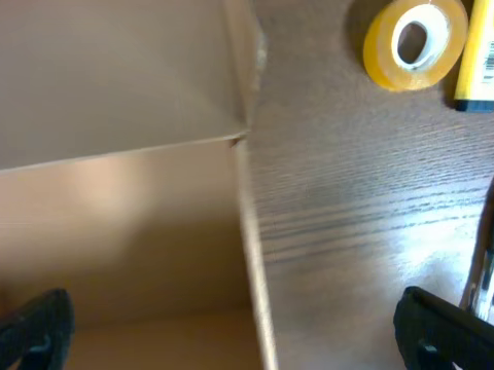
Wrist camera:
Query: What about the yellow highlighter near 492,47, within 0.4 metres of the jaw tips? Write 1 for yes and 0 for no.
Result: 1
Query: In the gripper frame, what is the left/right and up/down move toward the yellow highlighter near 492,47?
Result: 0.153 metres to the right; 0.059 metres up
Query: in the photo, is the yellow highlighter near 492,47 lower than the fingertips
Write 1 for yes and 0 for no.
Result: 0
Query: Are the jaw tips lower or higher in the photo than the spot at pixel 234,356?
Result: higher
